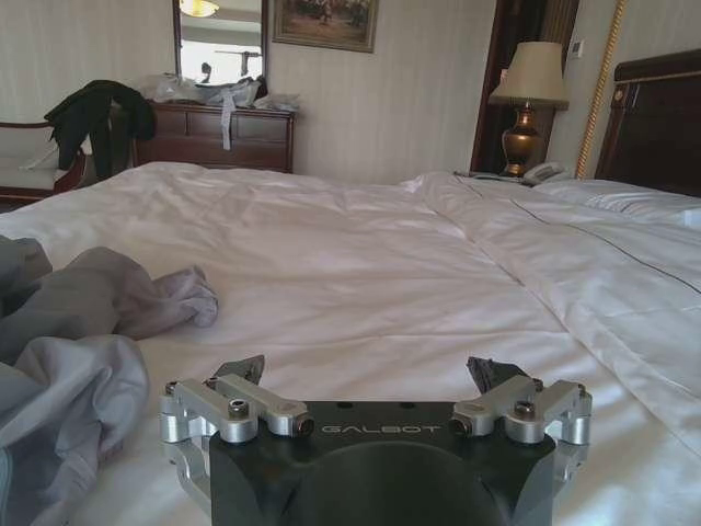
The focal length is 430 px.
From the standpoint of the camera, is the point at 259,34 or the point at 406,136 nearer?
the point at 259,34

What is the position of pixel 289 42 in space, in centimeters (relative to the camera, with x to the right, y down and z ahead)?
(-44.2, -178.9, 340.4)

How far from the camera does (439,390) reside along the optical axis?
0.431 metres

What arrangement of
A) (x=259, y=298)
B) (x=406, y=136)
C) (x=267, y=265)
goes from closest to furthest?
(x=259, y=298), (x=267, y=265), (x=406, y=136)

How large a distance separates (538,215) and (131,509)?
0.998m

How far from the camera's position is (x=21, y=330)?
35.0cm

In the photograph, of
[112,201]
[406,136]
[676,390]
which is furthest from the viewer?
[406,136]

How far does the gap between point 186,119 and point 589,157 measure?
2.617m

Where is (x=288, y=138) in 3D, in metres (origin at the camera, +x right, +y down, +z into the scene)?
(-0.421, -0.949, 3.189)

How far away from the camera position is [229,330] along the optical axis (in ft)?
1.705

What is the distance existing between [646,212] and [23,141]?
4.096 meters

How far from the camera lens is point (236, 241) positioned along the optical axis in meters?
0.839

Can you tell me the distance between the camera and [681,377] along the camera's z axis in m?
0.433

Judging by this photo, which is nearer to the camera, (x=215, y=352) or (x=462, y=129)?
(x=215, y=352)

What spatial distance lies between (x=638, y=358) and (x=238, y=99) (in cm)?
314.1

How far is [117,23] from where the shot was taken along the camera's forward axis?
128.23 inches

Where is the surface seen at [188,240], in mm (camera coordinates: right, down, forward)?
(-292, -47, 801)

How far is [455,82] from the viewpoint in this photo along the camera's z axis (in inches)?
143.21

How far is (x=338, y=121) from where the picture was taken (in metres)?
3.652

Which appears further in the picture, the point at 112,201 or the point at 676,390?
the point at 112,201

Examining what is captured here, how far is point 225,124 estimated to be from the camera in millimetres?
3065

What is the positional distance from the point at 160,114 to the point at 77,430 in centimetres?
322.4

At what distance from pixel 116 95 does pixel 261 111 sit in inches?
37.49
